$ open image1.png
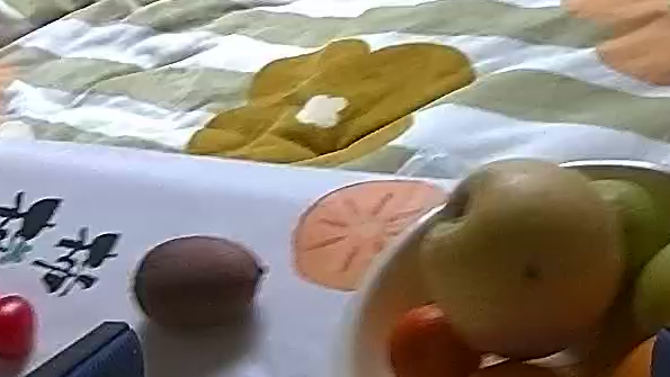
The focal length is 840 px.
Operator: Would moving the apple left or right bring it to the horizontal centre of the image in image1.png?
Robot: Left
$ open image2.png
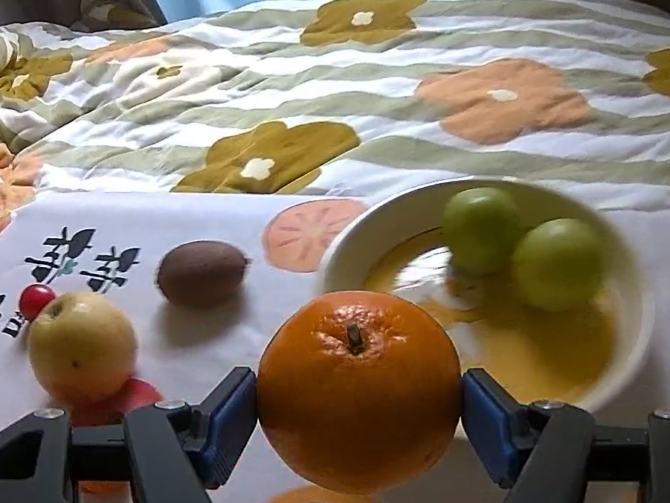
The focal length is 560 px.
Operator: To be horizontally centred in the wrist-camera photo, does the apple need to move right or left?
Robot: Right
